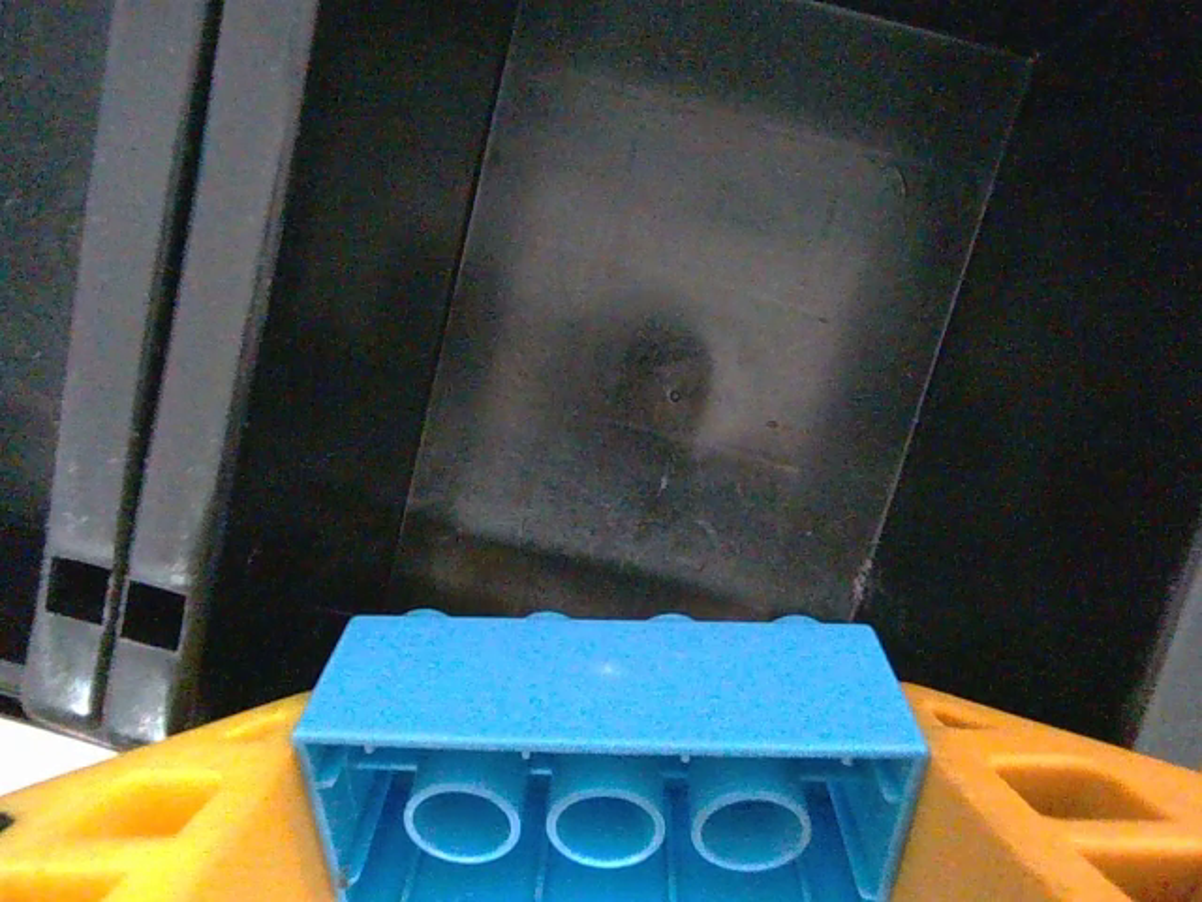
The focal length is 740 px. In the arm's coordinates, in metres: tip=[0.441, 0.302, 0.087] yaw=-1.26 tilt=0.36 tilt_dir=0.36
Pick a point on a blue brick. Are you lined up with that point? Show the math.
Blue brick: pixel (611, 705)
Spot straight below the gripper: (604, 731)
Error right in the picture ≈ 0.001 m
Error up in the picture ≈ 0.011 m
Picture right, in the arm's axes = (cos(yaw), sin(yaw)) = (cos(-1.26), sin(-1.26)) = (0.306, -0.952)
Picture up, in the arm's axes = (-sin(yaw), cos(yaw)) = (0.952, 0.306)
Move = error right · picture right + error up · picture up = 0.001 · (0.306, -0.952) + 0.011 · (0.952, 0.306) = (0.011, 0.002) m
Target = tip + move = (0.441, 0.302) + (0.011, 0.002) = (0.452, 0.304) m
Distance to move = √(0.011² + 0.002²) = 0.011 m
Lined up (within 0.02 m)? 0.011 < 0.02, so yes
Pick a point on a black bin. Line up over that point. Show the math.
Black bin: pixel (693, 341)
Spot straight below the gripper: (604, 731)
Error right in the picture ≈ 0.018 m
Error up in the picture ≈ 0.052 m
Picture right, in the arm's axes = (cos(yaw), sin(yaw)) = (cos(-1.26), sin(-1.26)) = (0.306, -0.952)
Picture up, in the arm's axes = (-sin(yaw), cos(yaw)) = (0.952, 0.306)
Move = error right · picture right + error up · picture up = 0.018 · (0.306, -0.952) + 0.052 · (0.952, 0.306) = (0.055, -0.001) m
Target = tip + move = (0.441, 0.302) + (0.055, -0.001) = (0.496, 0.301) m
Distance to move = √(0.055² + (-0.001)²) = 0.055 m
Lined up to begin with (within 0.02 m)? 0.055 ≥ 0.02, so no
